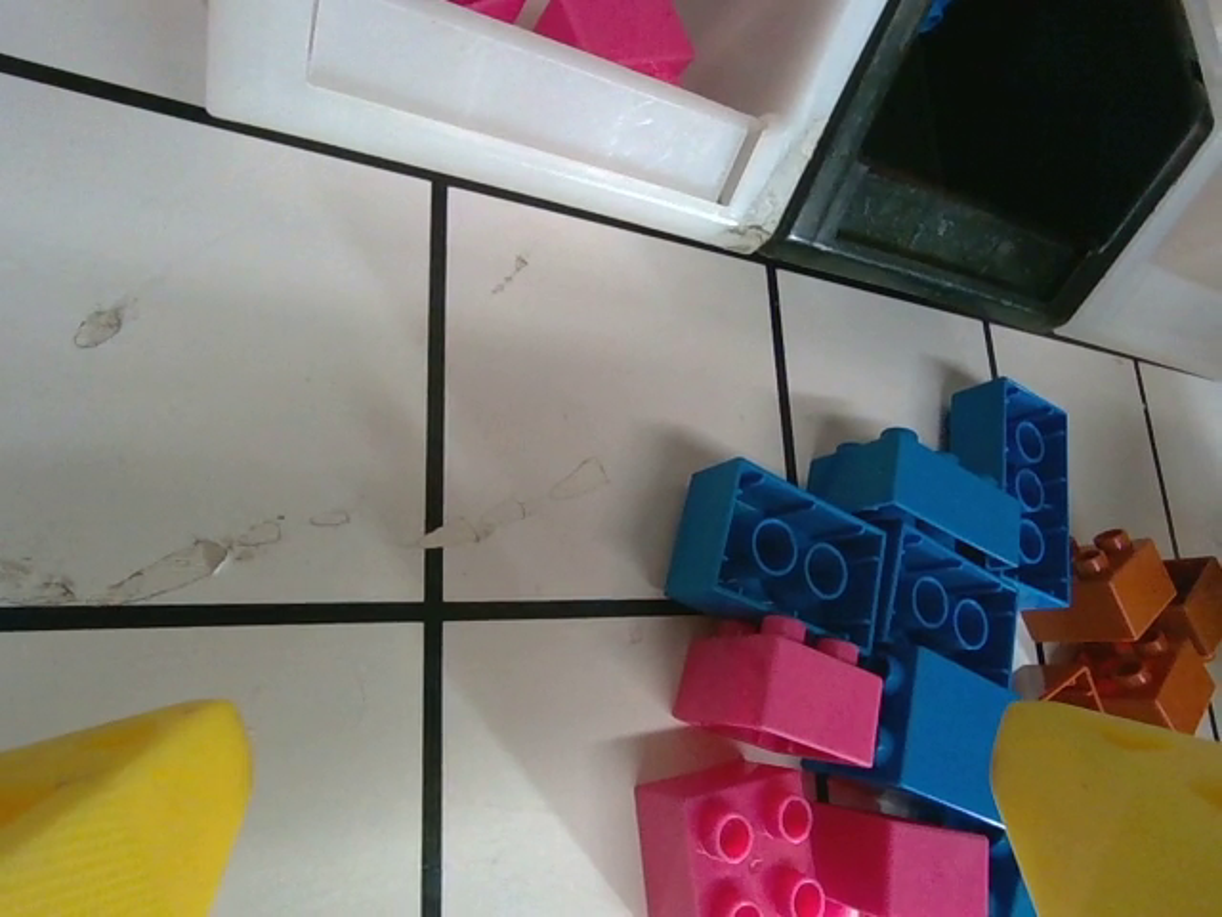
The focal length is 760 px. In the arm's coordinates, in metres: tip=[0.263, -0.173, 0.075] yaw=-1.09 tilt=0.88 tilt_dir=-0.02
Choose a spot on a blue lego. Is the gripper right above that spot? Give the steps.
Blue lego: pixel (760, 545)
Where the gripper would land: (445, 716)
Error right in the picture ≈ 0.068 m
Error up in the picture ≈ 0.038 m
Picture right, in the arm's axes = (cos(yaw), sin(yaw)) = (cos(-1.09), sin(-1.09)) = (0.462, -0.887)
Picture up, in the arm's axes = (-sin(yaw), cos(yaw)) = (0.887, 0.462)
Move = error right × picture right + error up × picture up = 0.068 × (0.462, -0.887) + 0.038 × (0.887, 0.462) = (0.065, -0.043) m
Goal = tip + move = (0.263, -0.173) + (0.065, -0.043) = (0.328, -0.216) m
Length of the move = √(0.065² + (-0.043)²) = 0.078 m
Lined up (within 0.02 m)? 0.078 ≥ 0.02, so no
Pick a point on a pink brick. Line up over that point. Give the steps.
Pink brick: pixel (722, 830)
Where the gripper would land: (445, 716)
Error right in the picture ≈ 0.053 m
Error up in the picture ≈ -0.022 m
Picture right, in the arm's axes = (cos(yaw), sin(yaw)) = (cos(-1.09), sin(-1.09)) = (0.462, -0.887)
Picture up, in the arm's axes = (-sin(yaw), cos(yaw)) = (0.887, 0.462)
Move = error right × picture right + error up × picture up = 0.053 × (0.462, -0.887) + (-0.022) × (0.887, 0.462) = (0.005, -0.057) m
Goal = tip + move = (0.263, -0.173) + (0.005, -0.057) = (0.268, -0.230) m
Length of the move = √(0.005² + (-0.057)²) = 0.057 m
Lined up before moving (within 0.02 m)? 0.057 ≥ 0.02, so no
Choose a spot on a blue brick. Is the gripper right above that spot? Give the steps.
Blue brick: pixel (884, 478)
Where the gripper would land: (445, 716)
Error right in the picture ≈ 0.098 m
Error up in the picture ≈ 0.055 m
Picture right, in the arm's axes = (cos(yaw), sin(yaw)) = (cos(-1.09), sin(-1.09)) = (0.462, -0.887)
Picture up, in the arm's axes = (-sin(yaw), cos(yaw)) = (0.887, 0.462)
Move = error right × picture right + error up × picture up = 0.098 × (0.462, -0.887) + 0.055 × (0.887, 0.462) = (0.094, -0.062) m
Goal = tip + move = (0.263, -0.173) + (0.094, -0.062) = (0.357, -0.235) m
Length of the move = √(0.094² + (-0.062)²) = 0.113 m
Lined up (within 0.02 m)? 0.113 ≥ 0.02, so no
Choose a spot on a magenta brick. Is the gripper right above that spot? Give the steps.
Magenta brick: pixel (634, 33)
Where the gripper would land: (445, 716)
Error right in the picture ≈ 0.021 m
Error up in the picture ≈ 0.147 m
Picture right, in the arm's axes = (cos(yaw), sin(yaw)) = (cos(-1.09), sin(-1.09)) = (0.462, -0.887)
Picture up, in the arm's axes = (-sin(yaw), cos(yaw)) = (0.887, 0.462)
Move = error right × picture right + error up × picture up = 0.021 × (0.462, -0.887) + 0.147 × (0.887, 0.462) = (0.140, 0.049) m
Goal = tip + move = (0.263, -0.173) + (0.140, 0.049) = (0.403, -0.124) m
Length of the move = √(0.140² + 0.049²) = 0.148 m
Lined up (within 0.02 m)? 0.148 ≥ 0.02, so no
